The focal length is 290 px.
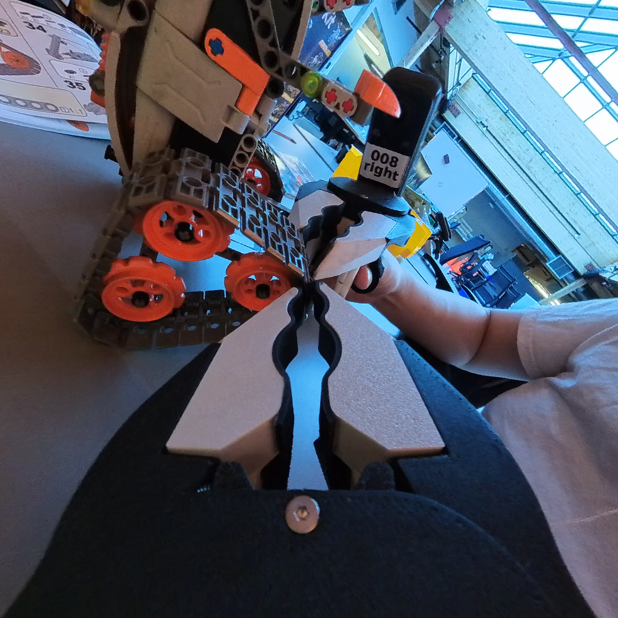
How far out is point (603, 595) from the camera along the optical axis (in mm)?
185

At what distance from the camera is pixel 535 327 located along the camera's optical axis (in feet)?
1.20

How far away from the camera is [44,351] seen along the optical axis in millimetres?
124

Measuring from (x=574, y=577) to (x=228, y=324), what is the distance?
294mm

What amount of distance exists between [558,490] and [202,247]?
1.086 feet

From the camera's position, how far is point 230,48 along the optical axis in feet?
0.33

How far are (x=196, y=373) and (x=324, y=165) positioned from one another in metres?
0.93

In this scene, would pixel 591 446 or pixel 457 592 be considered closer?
pixel 457 592

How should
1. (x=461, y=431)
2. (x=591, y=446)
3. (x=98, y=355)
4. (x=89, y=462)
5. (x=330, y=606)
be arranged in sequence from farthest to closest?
(x=591, y=446)
(x=98, y=355)
(x=89, y=462)
(x=461, y=431)
(x=330, y=606)

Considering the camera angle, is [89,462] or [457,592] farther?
[89,462]

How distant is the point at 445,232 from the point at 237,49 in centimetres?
129.2

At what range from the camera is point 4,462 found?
97 millimetres

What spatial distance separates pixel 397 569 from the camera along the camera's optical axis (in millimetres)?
43

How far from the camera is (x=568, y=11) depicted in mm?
5019

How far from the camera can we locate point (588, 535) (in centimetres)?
20.8

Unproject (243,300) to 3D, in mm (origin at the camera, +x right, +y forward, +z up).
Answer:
(-32, 140, 4)

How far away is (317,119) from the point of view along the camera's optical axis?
474.9cm

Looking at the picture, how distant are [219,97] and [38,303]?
121 millimetres

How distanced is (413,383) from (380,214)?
0.569 feet

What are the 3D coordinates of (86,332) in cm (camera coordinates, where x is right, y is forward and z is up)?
(-10.3, 13.4, -1.1)

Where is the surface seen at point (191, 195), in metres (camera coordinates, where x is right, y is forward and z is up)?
(-0.042, 0.104, 0.041)

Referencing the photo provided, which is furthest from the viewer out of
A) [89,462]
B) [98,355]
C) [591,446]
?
[591,446]

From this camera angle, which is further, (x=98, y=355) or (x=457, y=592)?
(x=98, y=355)
